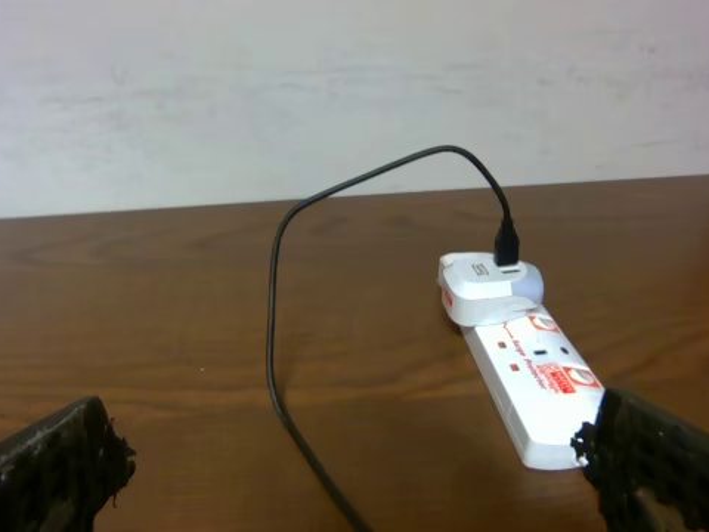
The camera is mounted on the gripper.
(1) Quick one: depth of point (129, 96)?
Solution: The depth is 54.0 cm.
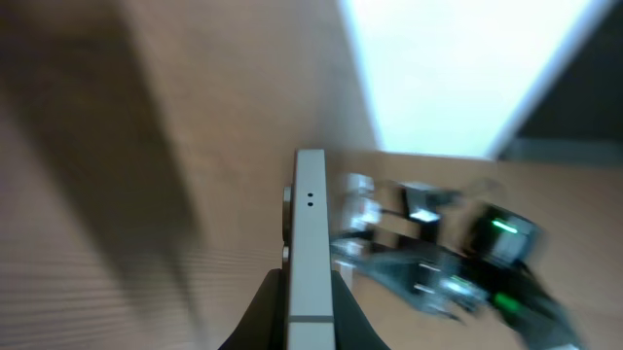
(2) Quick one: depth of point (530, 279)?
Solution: The depth is 35.1 cm.
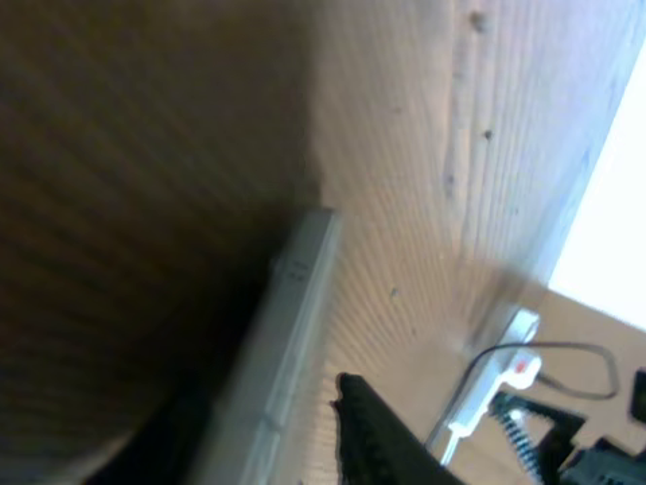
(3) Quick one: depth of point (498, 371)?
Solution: The depth is 64.0 cm.
